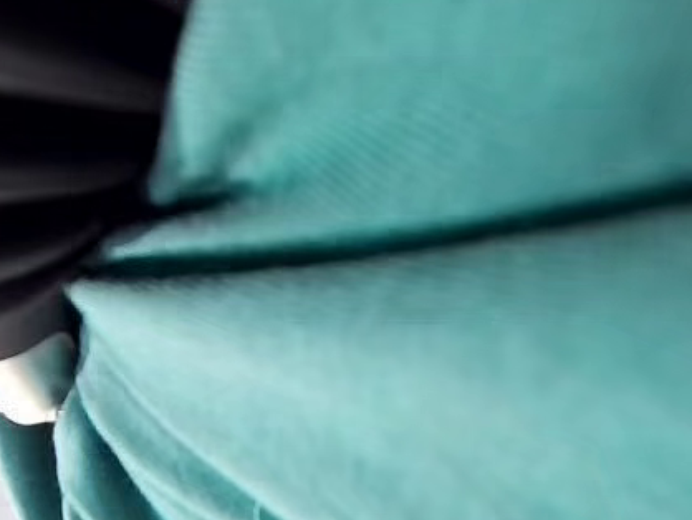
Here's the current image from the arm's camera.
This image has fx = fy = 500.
The straight-line distance between point (x=563, y=462) and the fabric seen at (x=466, y=312) is 0.018 m.
The actual distance between point (x=62, y=50) and point (x=588, y=139) is close to 0.049 m.
From the lens, the fabric seen at (x=466, y=312) is about 0.054 m away.
The camera is separated from point (x=504, y=275) by 0.053 m.
Point (x=14, y=315) has a depth from the camera of 0.064 m.
The range from the camera to point (x=62, y=50) is 0.044 m.
Point (x=689, y=416) is at a depth of 0.049 m.
Looking through the camera, point (x=588, y=139) is about 0.051 m away.
